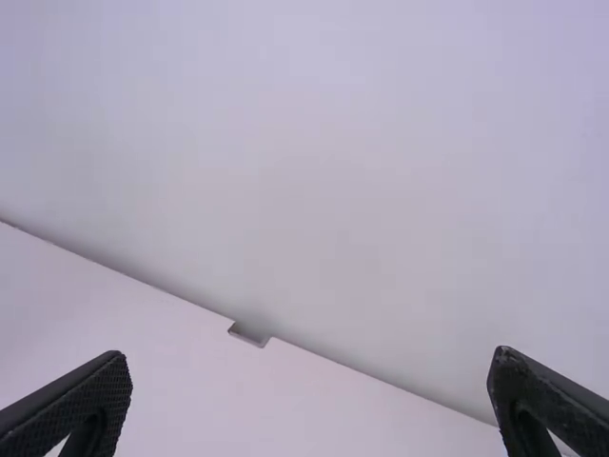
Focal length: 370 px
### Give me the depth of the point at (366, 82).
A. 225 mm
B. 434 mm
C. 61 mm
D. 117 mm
B

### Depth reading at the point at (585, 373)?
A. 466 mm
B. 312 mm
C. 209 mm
A

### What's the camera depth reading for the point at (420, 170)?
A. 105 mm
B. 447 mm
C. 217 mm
B

